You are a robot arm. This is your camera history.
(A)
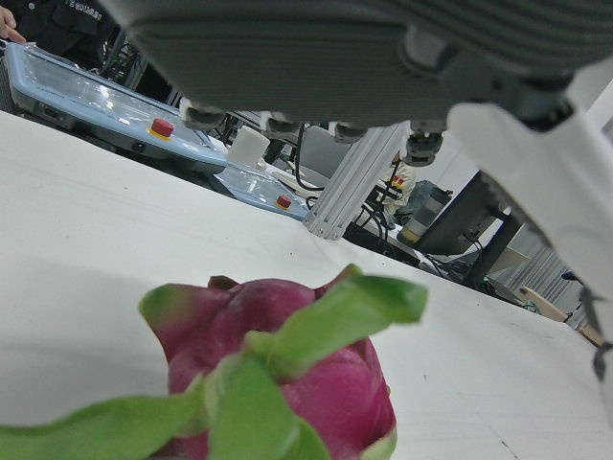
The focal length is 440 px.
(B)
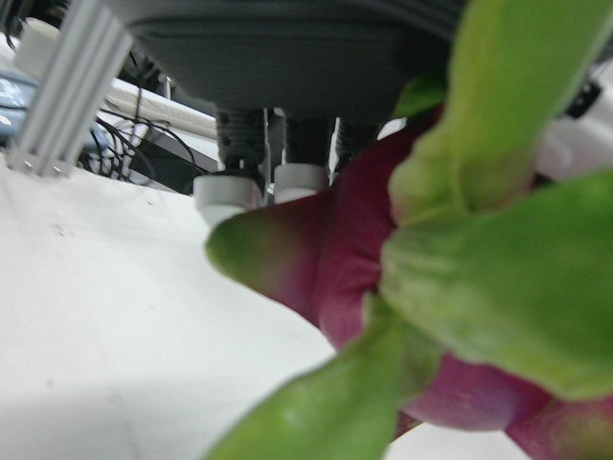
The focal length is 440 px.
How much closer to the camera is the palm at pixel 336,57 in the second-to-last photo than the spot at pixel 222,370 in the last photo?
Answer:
366 mm.
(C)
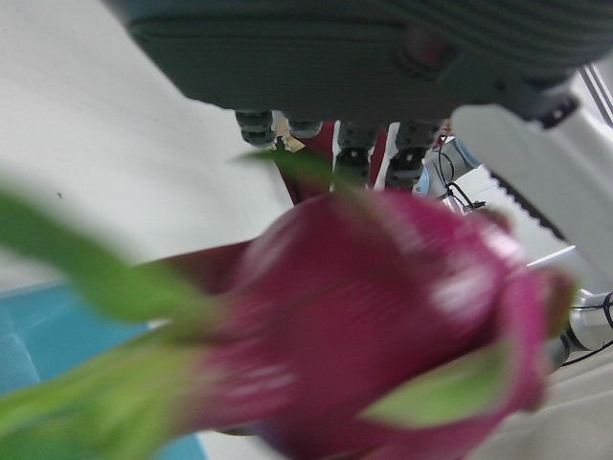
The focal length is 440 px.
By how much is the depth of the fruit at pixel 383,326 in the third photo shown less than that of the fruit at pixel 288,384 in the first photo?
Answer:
47 mm.
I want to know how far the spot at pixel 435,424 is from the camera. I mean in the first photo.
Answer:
390 mm.
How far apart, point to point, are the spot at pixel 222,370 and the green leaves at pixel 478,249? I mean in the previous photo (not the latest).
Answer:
419 mm.
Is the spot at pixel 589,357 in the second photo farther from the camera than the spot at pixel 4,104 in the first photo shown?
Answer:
Nope.
